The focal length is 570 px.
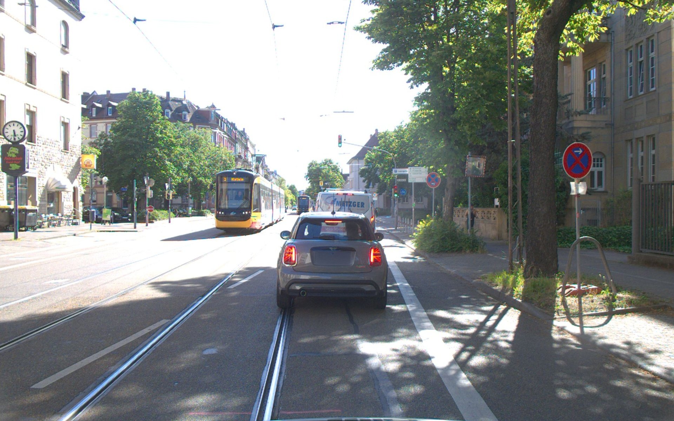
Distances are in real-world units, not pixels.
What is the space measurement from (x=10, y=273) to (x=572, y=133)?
23943mm

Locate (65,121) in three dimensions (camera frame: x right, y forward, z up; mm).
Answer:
(-19814, 40607, 5845)

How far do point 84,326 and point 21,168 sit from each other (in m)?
21.7

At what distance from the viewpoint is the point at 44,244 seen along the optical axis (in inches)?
1010

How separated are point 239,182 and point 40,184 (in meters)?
14.8

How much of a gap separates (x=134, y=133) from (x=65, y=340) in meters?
56.7

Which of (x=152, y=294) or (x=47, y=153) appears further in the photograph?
(x=47, y=153)

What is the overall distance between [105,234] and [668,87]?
30559 millimetres

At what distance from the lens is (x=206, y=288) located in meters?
10.7

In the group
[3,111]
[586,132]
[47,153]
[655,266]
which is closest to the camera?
[655,266]

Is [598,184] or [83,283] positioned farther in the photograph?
[598,184]

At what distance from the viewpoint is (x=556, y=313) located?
8869mm

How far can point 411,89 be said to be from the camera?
2277 centimetres

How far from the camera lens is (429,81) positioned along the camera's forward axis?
63.3 ft

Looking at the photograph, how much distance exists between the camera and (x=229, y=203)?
31.8m

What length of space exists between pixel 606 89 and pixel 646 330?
23344mm

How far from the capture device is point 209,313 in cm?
824

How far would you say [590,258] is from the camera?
53.5 ft

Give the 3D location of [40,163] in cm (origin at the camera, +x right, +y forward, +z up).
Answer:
(-1962, 3684, 272)

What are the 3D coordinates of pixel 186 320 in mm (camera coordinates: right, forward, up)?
(-2169, 7901, -1505)

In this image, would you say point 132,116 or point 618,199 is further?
point 132,116

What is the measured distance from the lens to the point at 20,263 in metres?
16.4

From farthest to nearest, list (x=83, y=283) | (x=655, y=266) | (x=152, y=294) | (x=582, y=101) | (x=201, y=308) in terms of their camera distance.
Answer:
(x=582, y=101) → (x=655, y=266) → (x=83, y=283) → (x=152, y=294) → (x=201, y=308)
